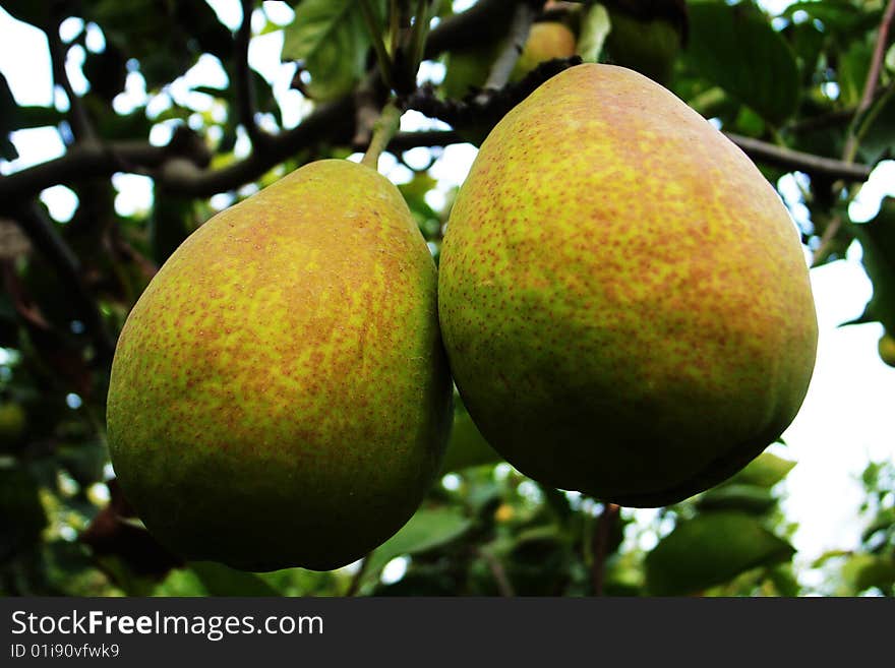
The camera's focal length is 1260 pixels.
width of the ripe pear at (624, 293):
75 millimetres
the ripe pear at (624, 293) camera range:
253 millimetres
